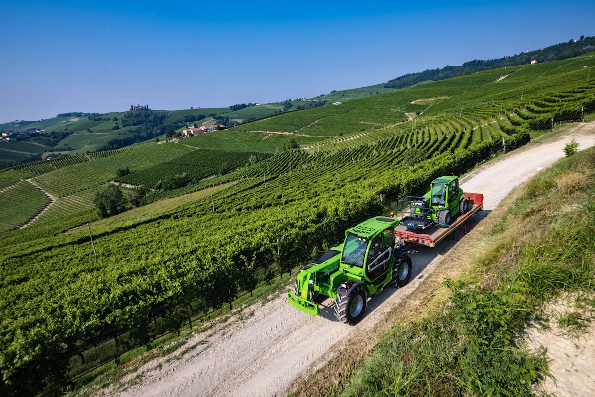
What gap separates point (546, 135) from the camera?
29391mm

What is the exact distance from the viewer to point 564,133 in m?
28.1

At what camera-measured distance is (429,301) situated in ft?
24.8

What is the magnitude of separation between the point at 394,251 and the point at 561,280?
192 inches

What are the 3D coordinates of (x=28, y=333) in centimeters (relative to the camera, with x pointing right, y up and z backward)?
(-814, -407, -816)

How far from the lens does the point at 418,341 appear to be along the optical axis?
6.02 meters

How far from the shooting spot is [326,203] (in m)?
21.3

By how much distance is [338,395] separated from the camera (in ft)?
19.4

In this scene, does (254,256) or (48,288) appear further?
(48,288)

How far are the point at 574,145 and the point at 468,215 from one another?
11.9 m

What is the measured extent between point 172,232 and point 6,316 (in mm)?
19410

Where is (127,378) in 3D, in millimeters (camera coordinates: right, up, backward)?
(-5056, -5350, -8016)

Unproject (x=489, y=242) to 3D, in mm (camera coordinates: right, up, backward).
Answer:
(6465, -1493, -9086)

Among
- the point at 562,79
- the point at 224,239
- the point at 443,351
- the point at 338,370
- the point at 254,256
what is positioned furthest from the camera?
the point at 562,79

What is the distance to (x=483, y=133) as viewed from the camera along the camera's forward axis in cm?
4072

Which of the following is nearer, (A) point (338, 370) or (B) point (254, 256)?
(A) point (338, 370)

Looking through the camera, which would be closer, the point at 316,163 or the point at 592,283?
the point at 592,283

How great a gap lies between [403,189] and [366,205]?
238 inches

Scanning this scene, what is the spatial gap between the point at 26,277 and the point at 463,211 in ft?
122

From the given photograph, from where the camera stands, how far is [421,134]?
55656 mm

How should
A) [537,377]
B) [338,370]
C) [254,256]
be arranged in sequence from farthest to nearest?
[254,256], [338,370], [537,377]

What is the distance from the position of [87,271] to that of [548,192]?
31555mm

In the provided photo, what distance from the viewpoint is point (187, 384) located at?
7.48 m
